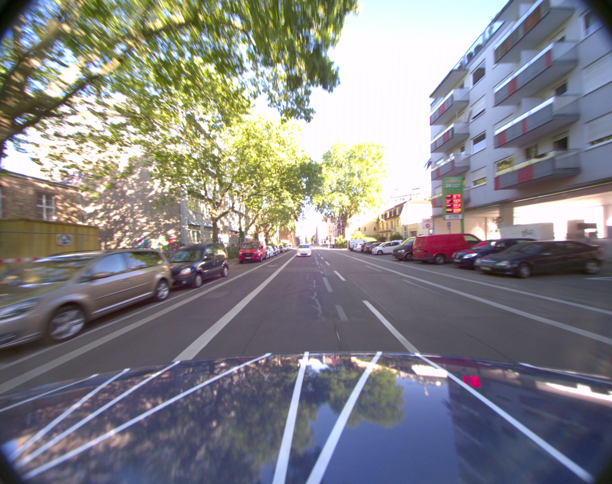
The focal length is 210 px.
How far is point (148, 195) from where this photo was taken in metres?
22.9

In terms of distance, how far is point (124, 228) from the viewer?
23.0m

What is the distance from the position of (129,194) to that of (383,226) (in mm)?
61769

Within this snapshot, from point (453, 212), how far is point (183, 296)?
1839 cm

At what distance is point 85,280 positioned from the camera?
4295 millimetres

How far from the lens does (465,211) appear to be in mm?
18705

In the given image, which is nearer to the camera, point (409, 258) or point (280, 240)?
point (409, 258)

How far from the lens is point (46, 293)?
3.81 meters

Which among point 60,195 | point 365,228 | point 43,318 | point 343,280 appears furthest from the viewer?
point 365,228

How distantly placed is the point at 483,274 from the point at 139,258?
13590 mm

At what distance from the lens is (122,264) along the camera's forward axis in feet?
17.3

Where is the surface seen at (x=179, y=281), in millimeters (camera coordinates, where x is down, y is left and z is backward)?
(1323, 4547, -7671)

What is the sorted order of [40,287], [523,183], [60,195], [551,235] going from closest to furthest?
[40,287], [523,183], [551,235], [60,195]

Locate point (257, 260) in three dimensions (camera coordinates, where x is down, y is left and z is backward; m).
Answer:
(1.38, 4.31, -18.72)

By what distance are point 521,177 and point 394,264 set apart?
8758 mm

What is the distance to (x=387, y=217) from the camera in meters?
63.4

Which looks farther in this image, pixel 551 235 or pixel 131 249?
pixel 131 249

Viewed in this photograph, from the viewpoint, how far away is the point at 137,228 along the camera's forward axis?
75.5ft

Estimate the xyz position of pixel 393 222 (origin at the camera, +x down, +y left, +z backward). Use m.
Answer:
(-6.11, -23.74, -58.98)

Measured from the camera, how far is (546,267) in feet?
27.1

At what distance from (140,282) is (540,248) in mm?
14117

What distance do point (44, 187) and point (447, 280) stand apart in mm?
32172

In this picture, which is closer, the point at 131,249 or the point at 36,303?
the point at 36,303
